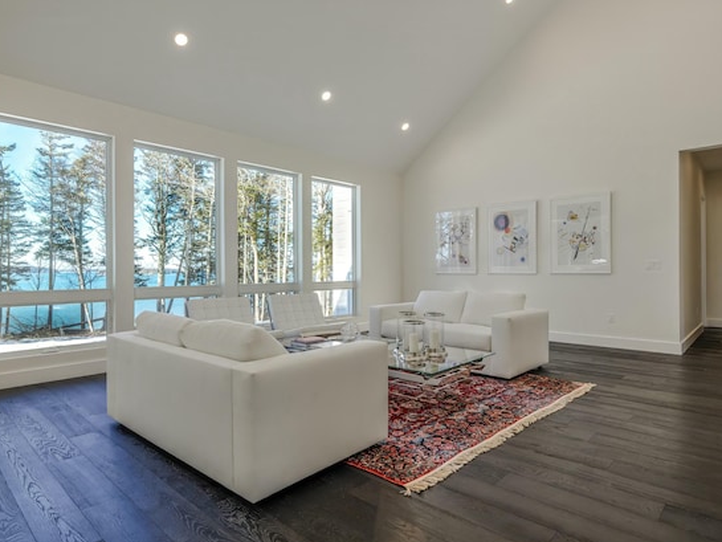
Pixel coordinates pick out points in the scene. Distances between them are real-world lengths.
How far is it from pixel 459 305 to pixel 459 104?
3.68 m

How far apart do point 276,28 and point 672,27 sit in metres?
4.68

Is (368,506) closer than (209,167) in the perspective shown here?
Yes

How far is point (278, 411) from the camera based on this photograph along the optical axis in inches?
80.0

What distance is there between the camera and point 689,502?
6.49 feet

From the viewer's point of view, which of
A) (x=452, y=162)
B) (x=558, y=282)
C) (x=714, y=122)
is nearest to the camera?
(x=714, y=122)

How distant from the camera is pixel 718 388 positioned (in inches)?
150

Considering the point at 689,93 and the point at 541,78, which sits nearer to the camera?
the point at 689,93

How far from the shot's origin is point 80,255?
4.67 metres

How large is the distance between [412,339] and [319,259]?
12.4 feet

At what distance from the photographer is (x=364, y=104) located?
20.6ft

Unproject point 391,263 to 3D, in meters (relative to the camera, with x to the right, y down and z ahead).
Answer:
(0.56, -0.14, 8.12)

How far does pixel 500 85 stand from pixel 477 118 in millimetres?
569

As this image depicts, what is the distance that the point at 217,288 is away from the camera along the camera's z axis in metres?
5.71

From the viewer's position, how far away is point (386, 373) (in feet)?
8.49

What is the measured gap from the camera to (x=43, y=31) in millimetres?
3860

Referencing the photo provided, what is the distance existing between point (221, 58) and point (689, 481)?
17.0ft

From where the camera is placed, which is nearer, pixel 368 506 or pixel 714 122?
pixel 368 506

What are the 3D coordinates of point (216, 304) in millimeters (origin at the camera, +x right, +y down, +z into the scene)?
(-1634, 375, 5092)

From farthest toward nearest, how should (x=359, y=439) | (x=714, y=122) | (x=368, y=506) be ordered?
1. (x=714, y=122)
2. (x=359, y=439)
3. (x=368, y=506)

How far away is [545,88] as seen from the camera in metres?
6.37

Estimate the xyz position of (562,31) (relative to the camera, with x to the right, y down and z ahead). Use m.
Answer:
(2.79, -3.32, 6.17)

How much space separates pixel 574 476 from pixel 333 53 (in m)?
4.88
